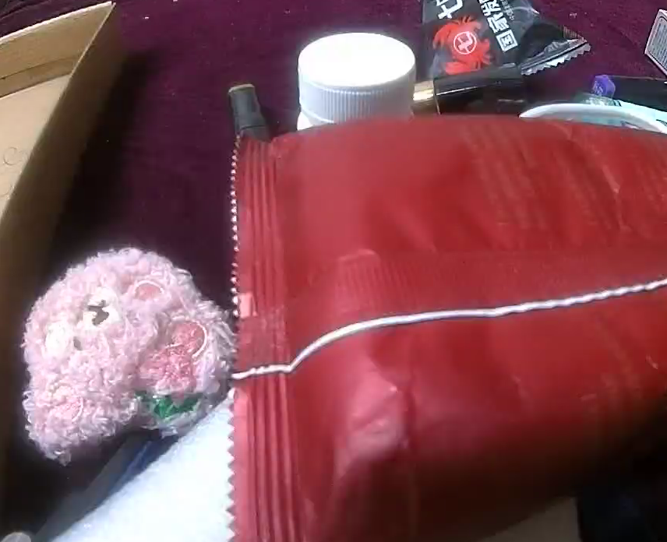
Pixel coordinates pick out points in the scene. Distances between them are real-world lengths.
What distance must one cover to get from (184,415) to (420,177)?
75 millimetres

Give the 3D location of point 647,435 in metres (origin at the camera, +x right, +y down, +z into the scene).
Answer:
(0.044, 0.023, 0.053)

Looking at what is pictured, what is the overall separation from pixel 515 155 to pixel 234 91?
13.9 centimetres

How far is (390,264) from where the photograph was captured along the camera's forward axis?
62 millimetres

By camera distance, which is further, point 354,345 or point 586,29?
point 586,29

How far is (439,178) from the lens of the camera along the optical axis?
74 millimetres

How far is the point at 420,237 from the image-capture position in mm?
65

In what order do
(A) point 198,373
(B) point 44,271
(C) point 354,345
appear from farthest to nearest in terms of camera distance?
(B) point 44,271 → (A) point 198,373 → (C) point 354,345

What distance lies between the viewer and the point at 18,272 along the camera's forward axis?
134mm

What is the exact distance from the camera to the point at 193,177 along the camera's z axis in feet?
0.576

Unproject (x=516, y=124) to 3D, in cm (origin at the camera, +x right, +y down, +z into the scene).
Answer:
(3.5, -2.9, 8.6)

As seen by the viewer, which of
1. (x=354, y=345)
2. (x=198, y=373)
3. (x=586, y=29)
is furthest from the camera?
(x=586, y=29)

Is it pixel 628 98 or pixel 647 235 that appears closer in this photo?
pixel 647 235

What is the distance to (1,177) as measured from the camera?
0.189 metres

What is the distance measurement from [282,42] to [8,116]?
165 mm

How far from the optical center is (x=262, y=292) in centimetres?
6.8

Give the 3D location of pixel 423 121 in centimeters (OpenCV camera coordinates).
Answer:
(1.7, -2.9, 8.6)

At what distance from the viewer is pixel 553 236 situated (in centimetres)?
6.7

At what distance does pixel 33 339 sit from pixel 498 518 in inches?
4.34

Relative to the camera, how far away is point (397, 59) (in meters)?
0.112

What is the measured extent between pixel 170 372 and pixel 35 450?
5.9cm

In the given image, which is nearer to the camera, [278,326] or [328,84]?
[278,326]

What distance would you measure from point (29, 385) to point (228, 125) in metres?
0.133
